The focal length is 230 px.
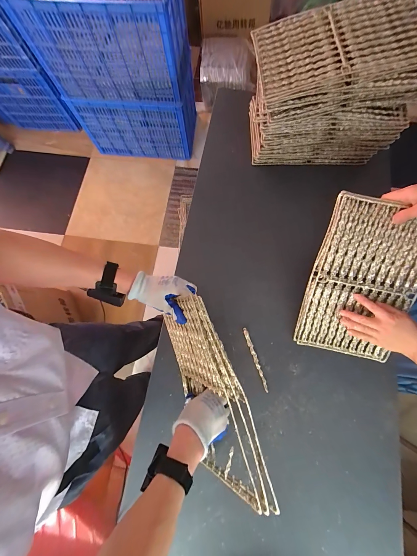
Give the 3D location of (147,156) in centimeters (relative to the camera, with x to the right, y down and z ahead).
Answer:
(-40.7, -83.7, 157.5)

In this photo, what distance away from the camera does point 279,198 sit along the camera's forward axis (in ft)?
3.454

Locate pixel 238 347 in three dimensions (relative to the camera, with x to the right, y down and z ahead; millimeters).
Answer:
(80, 173, 593)

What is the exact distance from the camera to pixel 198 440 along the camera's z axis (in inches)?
17.20

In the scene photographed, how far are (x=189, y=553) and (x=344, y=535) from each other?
12.57 inches

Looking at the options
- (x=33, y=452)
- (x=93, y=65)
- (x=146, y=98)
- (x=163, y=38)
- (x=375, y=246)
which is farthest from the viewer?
(x=146, y=98)

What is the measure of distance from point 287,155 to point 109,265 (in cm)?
59.3

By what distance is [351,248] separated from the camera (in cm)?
47.4

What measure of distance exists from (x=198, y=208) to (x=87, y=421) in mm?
612

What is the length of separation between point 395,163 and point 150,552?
5.707 ft

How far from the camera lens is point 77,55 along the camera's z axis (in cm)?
101.5

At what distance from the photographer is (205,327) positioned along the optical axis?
40.0cm

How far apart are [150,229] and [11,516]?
1361 millimetres

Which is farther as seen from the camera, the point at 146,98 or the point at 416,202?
the point at 146,98

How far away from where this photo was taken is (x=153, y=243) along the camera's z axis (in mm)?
1455

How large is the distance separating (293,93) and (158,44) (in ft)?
2.670

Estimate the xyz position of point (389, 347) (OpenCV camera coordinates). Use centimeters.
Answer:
(38.9, 14.7, 47.8)

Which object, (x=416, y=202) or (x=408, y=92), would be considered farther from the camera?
(x=408, y=92)

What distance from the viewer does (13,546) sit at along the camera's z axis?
23.4cm

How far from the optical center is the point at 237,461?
0.545m

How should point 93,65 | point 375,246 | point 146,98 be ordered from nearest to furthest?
point 375,246, point 93,65, point 146,98

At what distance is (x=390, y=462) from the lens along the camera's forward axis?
0.502 m
